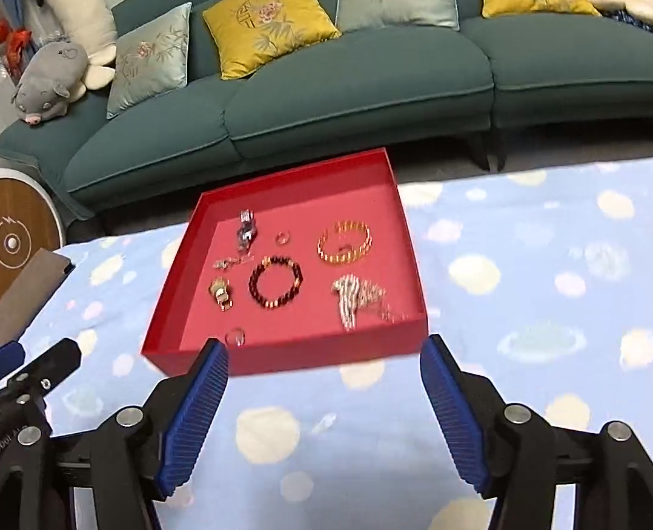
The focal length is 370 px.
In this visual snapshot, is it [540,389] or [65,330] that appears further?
[65,330]

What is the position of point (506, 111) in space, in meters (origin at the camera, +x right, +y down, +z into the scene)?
(0.463, -0.387, 0.815)

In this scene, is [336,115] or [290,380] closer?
[290,380]

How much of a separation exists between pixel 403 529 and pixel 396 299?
19.3cm

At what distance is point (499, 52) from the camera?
0.747 meters

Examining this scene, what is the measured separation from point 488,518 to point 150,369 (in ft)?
1.070

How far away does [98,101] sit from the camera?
1228 mm

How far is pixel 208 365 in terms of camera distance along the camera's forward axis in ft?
0.329

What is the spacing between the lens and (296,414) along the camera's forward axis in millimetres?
272

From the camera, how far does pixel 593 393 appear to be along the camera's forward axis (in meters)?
0.209

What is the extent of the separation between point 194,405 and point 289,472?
0.622 ft

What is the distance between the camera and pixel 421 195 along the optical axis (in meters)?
0.412

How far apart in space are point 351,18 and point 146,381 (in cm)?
121.2

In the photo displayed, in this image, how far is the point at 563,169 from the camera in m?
0.376

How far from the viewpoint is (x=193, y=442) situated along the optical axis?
0.274 ft

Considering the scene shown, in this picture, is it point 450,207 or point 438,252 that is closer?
point 438,252

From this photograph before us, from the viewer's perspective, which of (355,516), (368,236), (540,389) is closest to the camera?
(355,516)

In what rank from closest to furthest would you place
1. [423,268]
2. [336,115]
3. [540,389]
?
[540,389] → [423,268] → [336,115]

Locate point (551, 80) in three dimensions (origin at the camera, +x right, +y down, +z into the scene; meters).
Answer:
(0.554, -0.440, 0.707)

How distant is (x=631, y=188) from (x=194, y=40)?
4.780 feet

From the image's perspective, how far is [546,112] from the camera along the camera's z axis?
2.570 ft

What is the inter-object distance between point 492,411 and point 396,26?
4.041 ft

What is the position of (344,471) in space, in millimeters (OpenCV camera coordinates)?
(13, 144, 231)
